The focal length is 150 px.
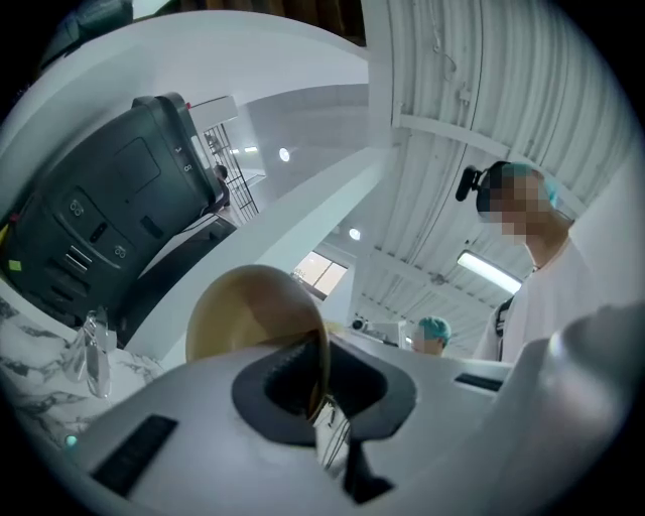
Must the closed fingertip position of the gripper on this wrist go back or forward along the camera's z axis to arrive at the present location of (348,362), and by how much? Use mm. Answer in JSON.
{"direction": "back", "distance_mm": 36}

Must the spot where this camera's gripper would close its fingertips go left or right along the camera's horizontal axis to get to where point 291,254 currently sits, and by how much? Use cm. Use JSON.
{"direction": "left", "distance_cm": 13.2}

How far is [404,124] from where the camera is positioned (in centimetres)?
91.3

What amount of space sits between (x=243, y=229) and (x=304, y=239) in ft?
0.89

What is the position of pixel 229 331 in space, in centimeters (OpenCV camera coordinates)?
(-9.4, 7.6, 13.1)

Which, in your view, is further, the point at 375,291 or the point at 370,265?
the point at 375,291

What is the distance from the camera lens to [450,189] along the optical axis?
45.23 inches

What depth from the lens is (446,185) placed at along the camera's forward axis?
3.782ft

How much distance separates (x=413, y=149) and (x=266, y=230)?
4.992 feet

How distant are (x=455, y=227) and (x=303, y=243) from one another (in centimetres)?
172.5

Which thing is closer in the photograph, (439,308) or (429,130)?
(429,130)

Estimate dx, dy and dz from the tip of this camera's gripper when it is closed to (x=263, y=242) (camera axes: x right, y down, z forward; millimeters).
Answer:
(-223, -106, 429)

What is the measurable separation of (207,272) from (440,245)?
2.23 meters

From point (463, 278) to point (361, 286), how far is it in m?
1.93

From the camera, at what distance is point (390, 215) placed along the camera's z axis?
1827 mm

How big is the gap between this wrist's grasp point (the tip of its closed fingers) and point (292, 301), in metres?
0.04

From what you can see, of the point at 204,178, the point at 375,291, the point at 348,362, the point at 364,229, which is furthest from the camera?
the point at 375,291

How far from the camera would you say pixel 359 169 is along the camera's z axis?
2.829 ft

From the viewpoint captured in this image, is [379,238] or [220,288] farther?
[379,238]

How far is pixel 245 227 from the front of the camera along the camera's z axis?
616 mm

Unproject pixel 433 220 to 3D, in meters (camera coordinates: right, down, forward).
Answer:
(1.277, -0.417, 1.483)

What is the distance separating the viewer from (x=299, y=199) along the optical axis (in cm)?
70.3

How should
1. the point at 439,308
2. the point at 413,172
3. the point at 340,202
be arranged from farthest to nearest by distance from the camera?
the point at 439,308 → the point at 413,172 → the point at 340,202

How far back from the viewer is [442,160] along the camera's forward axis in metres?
1.03

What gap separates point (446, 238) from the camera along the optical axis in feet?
4.93

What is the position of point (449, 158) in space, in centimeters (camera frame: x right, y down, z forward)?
(113.7, -87.1, 97.0)

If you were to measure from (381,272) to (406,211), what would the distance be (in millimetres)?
1368
